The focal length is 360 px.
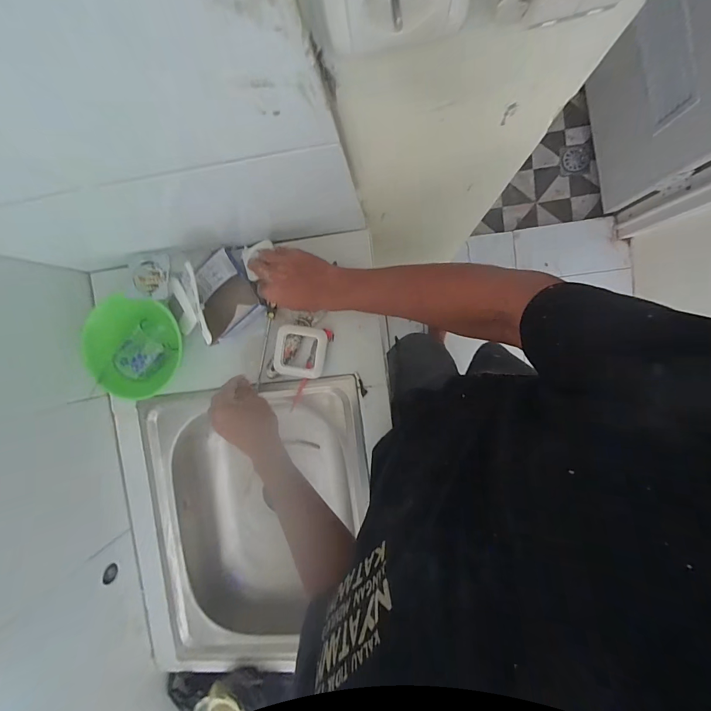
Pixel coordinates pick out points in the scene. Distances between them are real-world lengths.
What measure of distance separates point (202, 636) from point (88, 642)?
18.7cm

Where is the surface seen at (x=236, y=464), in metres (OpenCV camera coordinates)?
(-0.259, 0.237, 0.781)

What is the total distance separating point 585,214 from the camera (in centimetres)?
133.8

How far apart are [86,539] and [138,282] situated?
0.427 metres

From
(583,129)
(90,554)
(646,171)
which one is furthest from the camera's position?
(583,129)

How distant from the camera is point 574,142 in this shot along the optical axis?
51.86 inches

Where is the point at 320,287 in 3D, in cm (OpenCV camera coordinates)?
(-4.6, -9.0, 47.7)

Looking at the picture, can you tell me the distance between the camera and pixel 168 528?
2.140 ft

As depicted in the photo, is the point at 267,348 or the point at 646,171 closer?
the point at 267,348

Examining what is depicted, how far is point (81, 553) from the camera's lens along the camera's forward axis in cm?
57.0

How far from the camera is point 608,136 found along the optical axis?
1172mm

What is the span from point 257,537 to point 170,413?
0.341 m

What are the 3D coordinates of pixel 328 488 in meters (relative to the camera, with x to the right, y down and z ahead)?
(-0.055, 0.273, 0.739)

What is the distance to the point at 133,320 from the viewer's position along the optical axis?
0.596 m

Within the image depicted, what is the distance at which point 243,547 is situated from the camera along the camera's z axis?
761 millimetres

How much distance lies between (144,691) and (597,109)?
1903mm

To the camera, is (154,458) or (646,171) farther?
(646,171)

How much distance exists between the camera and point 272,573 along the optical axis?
77.3 cm

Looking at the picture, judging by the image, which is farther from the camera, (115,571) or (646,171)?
(646,171)

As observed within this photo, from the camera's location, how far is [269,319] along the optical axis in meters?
0.586

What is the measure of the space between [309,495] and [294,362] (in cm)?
20.3

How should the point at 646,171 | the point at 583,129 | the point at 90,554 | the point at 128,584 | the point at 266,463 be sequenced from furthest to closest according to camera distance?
the point at 583,129
the point at 646,171
the point at 128,584
the point at 90,554
the point at 266,463

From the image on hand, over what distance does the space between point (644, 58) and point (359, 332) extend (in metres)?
1.133
